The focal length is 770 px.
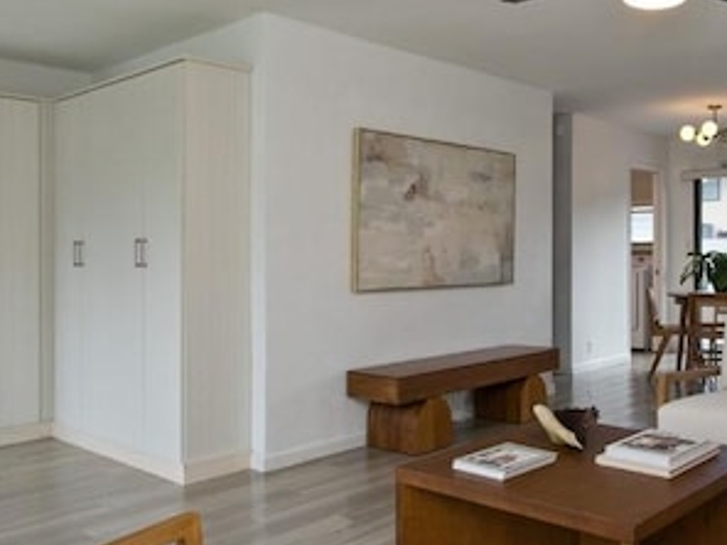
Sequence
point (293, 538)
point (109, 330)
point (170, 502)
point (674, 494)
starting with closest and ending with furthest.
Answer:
point (674, 494), point (293, 538), point (170, 502), point (109, 330)

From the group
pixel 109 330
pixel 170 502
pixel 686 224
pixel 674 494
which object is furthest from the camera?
pixel 686 224

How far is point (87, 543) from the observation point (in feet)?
11.4

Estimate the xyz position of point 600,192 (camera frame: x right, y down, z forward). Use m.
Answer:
(2.35, -0.79, 7.35)

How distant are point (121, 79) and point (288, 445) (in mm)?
2250

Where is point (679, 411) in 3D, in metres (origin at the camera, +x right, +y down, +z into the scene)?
(1.41, 0.63, 3.28)

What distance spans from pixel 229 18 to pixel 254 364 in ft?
6.26

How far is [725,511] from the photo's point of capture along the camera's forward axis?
96.4 inches

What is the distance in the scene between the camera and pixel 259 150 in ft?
14.4

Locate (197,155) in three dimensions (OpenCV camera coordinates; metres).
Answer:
(-0.82, -0.61, 4.26)

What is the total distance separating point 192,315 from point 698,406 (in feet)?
8.46

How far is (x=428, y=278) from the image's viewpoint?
5.14m

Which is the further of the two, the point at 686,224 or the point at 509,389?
the point at 686,224

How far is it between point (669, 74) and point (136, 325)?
390cm

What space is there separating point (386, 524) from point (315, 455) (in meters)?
1.23

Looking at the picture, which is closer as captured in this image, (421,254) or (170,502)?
(170,502)

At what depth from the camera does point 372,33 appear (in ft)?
15.0

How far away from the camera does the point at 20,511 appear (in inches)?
157

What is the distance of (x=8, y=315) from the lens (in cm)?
543

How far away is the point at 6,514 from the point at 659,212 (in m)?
6.75

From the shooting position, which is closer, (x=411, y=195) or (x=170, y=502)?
(x=170, y=502)

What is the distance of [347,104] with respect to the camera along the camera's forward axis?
4.69 meters

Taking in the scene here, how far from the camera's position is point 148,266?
4.52 metres
